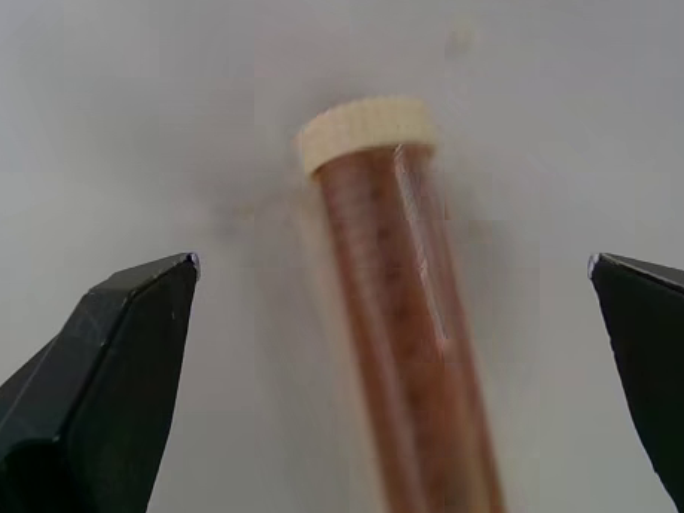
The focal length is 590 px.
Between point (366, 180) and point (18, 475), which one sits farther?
point (366, 180)

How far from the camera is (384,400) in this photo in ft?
0.46

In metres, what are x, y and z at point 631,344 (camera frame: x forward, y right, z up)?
(0.091, 0.045, -0.014)

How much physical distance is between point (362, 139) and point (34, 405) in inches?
3.78

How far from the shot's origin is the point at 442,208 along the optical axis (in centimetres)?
16.1

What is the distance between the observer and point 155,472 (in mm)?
81

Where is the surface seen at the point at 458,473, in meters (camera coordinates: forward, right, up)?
(0.133, 0.026, -0.049)

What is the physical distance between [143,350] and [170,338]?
0.040 ft

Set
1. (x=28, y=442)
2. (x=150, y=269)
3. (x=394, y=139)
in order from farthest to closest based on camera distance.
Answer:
1. (x=394, y=139)
2. (x=150, y=269)
3. (x=28, y=442)

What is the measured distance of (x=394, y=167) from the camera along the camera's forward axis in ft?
0.45

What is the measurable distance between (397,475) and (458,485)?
14 mm

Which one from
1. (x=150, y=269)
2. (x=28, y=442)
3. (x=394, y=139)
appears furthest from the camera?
(x=394, y=139)

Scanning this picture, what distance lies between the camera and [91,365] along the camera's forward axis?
0.07m

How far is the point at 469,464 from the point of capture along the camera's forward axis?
13.3cm

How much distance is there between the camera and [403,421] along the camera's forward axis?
0.14m

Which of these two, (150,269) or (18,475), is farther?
(150,269)

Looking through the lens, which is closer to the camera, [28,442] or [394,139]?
[28,442]

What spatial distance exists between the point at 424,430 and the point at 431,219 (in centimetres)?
5.0

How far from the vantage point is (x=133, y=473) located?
7.3 centimetres

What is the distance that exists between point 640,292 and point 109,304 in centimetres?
7.5

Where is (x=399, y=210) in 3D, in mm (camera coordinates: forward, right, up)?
(139, 13, 11)

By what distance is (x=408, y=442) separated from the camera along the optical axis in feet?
0.45

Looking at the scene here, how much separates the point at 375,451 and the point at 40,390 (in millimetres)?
94
